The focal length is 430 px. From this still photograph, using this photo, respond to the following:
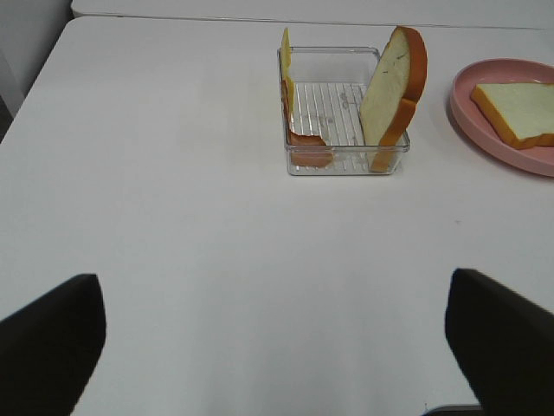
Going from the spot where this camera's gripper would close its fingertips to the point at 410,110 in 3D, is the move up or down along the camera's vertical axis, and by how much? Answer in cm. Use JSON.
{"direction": "up", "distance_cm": 10.9}

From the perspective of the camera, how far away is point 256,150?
19.75 inches

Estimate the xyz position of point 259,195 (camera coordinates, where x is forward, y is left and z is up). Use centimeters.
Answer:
(45.6, 1.7, -0.7)

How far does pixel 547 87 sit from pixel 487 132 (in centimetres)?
11.9

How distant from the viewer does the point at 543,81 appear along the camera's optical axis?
59.2 cm

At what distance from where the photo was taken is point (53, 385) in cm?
9.5

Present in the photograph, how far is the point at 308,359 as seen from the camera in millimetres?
345

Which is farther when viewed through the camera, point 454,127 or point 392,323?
point 454,127

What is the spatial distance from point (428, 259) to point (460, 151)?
17.1cm

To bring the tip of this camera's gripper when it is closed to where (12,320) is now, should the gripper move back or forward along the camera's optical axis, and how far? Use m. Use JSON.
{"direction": "back", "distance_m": 0.031}

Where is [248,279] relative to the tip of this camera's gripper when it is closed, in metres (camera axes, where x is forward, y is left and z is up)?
(0.268, 0.024, -0.051)

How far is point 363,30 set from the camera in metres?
0.689

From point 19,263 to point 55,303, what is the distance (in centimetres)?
34.5

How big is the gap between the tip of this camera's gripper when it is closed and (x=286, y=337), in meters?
0.252

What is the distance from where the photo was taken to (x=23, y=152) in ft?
1.565

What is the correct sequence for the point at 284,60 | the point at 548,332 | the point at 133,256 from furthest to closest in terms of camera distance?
the point at 284,60 → the point at 133,256 → the point at 548,332

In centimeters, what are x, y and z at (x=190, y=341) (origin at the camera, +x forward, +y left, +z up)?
(34.9, 6.9, -12.4)

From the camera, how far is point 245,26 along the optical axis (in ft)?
2.226

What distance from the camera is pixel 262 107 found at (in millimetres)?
552

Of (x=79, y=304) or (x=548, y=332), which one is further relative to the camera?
(x=79, y=304)

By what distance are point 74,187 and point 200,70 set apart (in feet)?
0.796

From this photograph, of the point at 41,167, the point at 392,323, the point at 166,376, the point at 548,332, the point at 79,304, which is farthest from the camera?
the point at 41,167

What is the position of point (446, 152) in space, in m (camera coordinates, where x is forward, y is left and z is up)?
(0.517, -0.206, 0.044)

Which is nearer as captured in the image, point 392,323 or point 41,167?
point 392,323

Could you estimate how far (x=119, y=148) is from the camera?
1.605 feet

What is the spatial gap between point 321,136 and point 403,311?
232mm

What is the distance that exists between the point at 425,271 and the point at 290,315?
13.7cm
